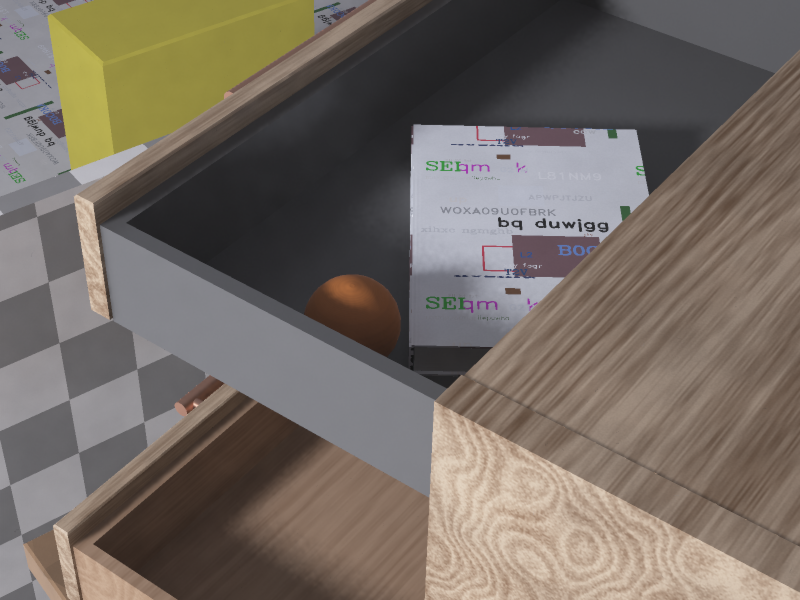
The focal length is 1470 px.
Not the pixel distance, the real one: how far is pixel (184, 558) from the ball at (358, 311)? (Unit: millimeters)

~338 mm

What is the direct line distance between pixel (27, 164) and the book at (504, 227)? (Unit: millimeters)

~2100 mm

From where the camera stands, is the ball at (358, 311) or pixel (179, 513) closer?

The ball at (358, 311)

Is the book at (504, 227) nearer the camera than pixel (706, 20) is?

Yes

For the log: distance between pixel (413, 23) and pixel (706, 20)? (Unit: millimeters)

~189 mm

Let me know the depth of pixel (226, 310). (Unit: millimeters)

~617 mm

